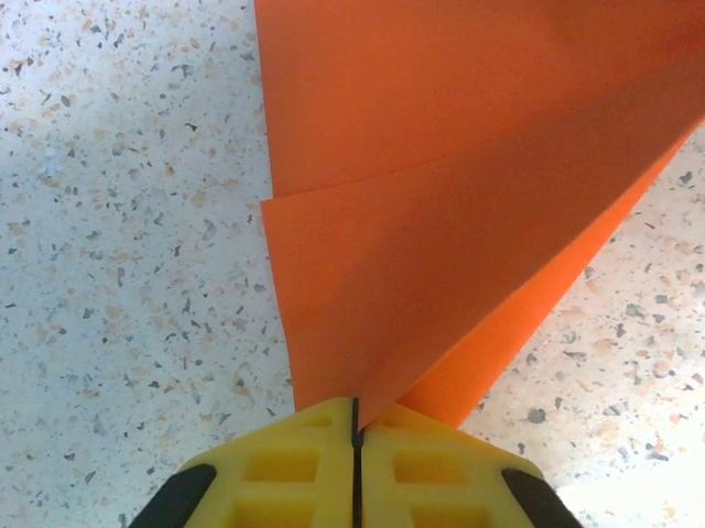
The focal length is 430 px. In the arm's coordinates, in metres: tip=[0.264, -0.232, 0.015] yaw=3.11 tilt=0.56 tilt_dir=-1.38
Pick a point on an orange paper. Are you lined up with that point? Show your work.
Orange paper: at (464, 145)
Where the gripper would land: (361, 413)
Gap right in the image ≈ 0.024 m
Gap up in the image ≈ 0.062 m
Image right, in the arm's axes = (cos(yaw), sin(yaw)) = (cos(3.11), sin(3.11)) = (-1.000, 0.032)
Image up, in the arm's axes = (-sin(yaw), cos(yaw)) = (-0.032, -1.000)
Move = gap right · image right + gap up · image up = 0.024 · (-1.000, 0.032) + 0.062 · (-0.032, -1.000) = (-0.026, -0.061) m
Goal = tip + move = (0.264, -0.232) + (-0.026, -0.061) = (0.238, -0.293) m
Distance to move = √((-0.026)² + (-0.061)²) = 0.066 m
Lined up (within 0.02 m)? 0.066 ≥ 0.02, so no
